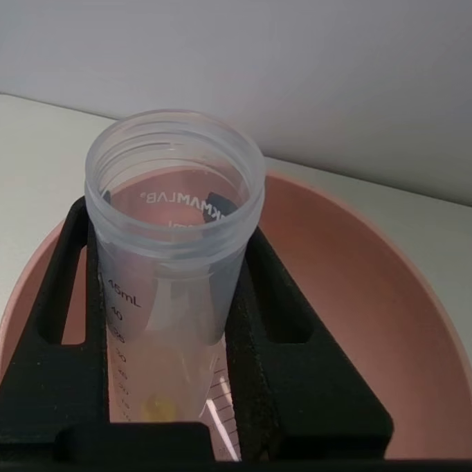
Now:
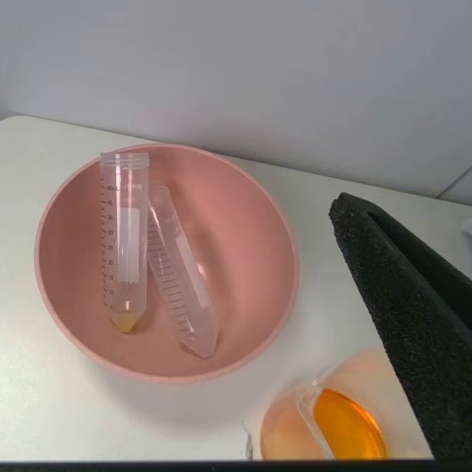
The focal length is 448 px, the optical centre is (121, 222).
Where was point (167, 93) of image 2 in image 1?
[223, 69]
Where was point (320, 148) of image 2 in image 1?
[449, 161]
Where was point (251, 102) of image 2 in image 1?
[359, 87]
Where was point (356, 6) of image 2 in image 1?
out of view
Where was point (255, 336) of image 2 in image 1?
out of view
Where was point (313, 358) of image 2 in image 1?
out of view
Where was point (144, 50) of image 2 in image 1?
out of view
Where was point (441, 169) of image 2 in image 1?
out of view
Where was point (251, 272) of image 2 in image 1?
hidden
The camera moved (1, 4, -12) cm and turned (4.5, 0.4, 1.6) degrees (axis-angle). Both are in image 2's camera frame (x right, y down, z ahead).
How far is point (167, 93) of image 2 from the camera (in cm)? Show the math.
Match in image 1: (223, 69)
Lens distortion: small
With the camera's turn undone = (223, 69) rotated by (-4.5, -0.4, -1.6) degrees = (214, 105)
Parallax in x = 214 - 167 = 47 px
Pixels from centre = 214 - 121 = 93 px
Depth = (focal length * move right - pixels from centre * move ahead) / parallax = (448 * 1 - 93 * (-12)) / 47 = (448 - (-1116)) / 47 = 1564 / 47 = 33.3 cm
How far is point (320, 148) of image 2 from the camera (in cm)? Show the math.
Match in image 1: (449, 161)
Lens distortion: small
With the camera's turn undone = (449, 161) rotated by (-4.5, -0.4, -1.6) degrees = (440, 188)
Parallax in x = 440 - 320 = 120 px
Pixels from centre = 440 - 121 = 319 px
Depth = (focal length * move right - pixels from centre * move ahead) / parallax = (448 * 1 - 319 * (-12)) / 120 = (448 - (-3828)) / 120 = 4276 / 120 = 35.6 cm
